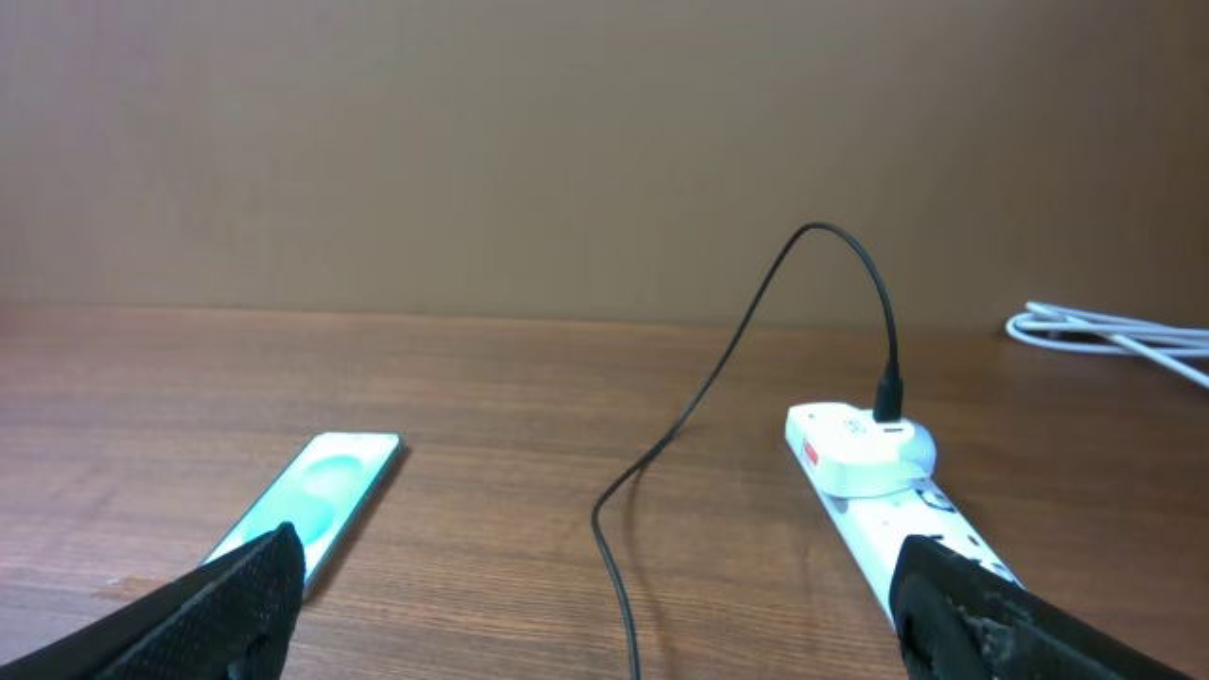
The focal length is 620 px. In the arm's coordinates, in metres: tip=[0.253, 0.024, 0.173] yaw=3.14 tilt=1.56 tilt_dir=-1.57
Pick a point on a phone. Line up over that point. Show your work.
Phone: at (316, 493)
Where the gripper would land: below the picture
Gap right in the picture ≈ -0.185 m
Gap up in the picture ≈ 0.240 m
Picture right, in the arm's axes = (cos(yaw), sin(yaw)) = (cos(3.14), sin(3.14)) = (-1.000, 0.002)
Picture up, in the arm's axes = (-sin(yaw), cos(yaw)) = (-0.002, -1.000)
Move = gap right × picture right + gap up × picture up = -0.185 × (-1.000, 0.002) + 0.240 × (-0.002, -1.000) = (0.185, -0.240) m
Target = tip + move = (0.253, 0.024) + (0.185, -0.240) = (0.438, -0.216) m
Distance to move = √(0.185² + (-0.240)²) = 0.303 m
Lined up before the move (within 0.02 m)? 0.303 ≥ 0.02, so no
